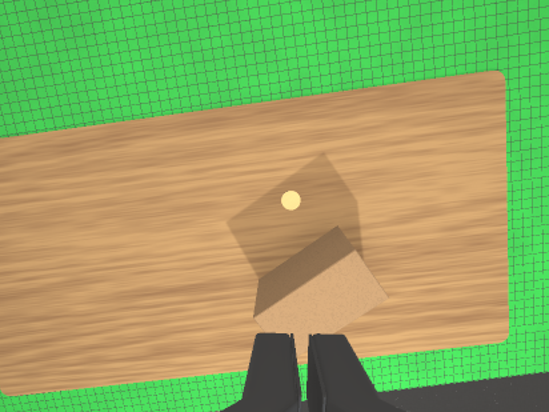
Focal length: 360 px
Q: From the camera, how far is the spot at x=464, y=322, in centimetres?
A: ~41.5 cm
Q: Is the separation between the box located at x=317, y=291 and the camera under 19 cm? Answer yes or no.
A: No
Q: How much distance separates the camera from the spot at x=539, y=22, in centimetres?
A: ~36.6 cm
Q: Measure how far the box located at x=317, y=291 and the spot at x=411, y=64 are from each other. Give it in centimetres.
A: ~24.7 cm
